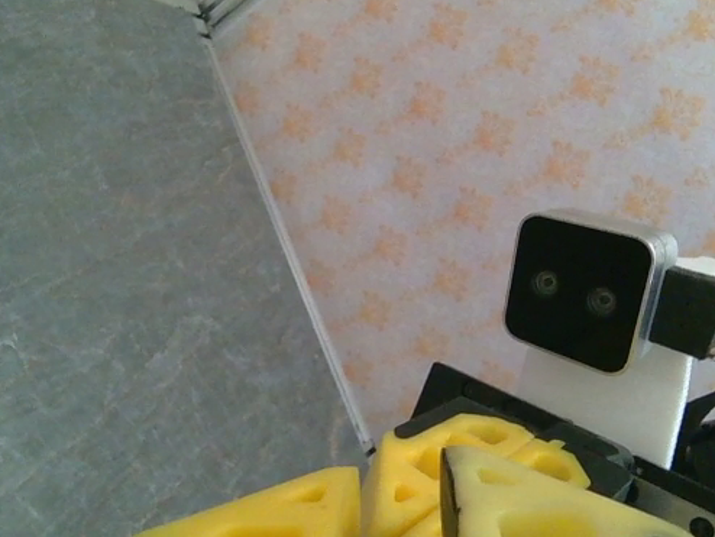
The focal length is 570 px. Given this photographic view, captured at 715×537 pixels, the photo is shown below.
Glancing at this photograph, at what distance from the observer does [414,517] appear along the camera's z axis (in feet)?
0.371

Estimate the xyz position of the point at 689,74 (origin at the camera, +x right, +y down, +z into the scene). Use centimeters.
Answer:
(33.9, -19.8, 55.6)

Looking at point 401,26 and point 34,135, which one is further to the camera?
point 401,26

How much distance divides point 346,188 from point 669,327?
642 millimetres

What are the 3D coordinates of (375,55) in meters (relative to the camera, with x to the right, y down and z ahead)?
(0.024, -0.272, 0.725)

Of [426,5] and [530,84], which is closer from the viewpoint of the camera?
[530,84]

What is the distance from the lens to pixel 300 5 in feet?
2.524

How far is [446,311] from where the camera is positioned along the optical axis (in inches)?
28.78

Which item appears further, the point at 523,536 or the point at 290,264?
the point at 290,264

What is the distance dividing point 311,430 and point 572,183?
40.9 cm

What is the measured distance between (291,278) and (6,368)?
1.145 ft

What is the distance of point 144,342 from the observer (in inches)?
20.68

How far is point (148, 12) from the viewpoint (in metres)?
0.690

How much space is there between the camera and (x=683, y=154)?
1.868 feet

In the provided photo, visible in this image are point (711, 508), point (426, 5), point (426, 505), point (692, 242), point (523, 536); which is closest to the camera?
point (523, 536)

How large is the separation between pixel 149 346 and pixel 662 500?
0.466 meters

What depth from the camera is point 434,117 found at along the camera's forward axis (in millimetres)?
699

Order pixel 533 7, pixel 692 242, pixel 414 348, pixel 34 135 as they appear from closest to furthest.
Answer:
pixel 34 135 < pixel 692 242 < pixel 533 7 < pixel 414 348

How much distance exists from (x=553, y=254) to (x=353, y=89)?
2.062 ft

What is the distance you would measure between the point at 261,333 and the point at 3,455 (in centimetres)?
28.3

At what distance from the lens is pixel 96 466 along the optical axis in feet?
1.484

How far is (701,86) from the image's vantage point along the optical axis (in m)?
0.552

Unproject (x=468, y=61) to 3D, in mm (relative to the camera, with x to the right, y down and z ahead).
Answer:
(132, -246, 667)
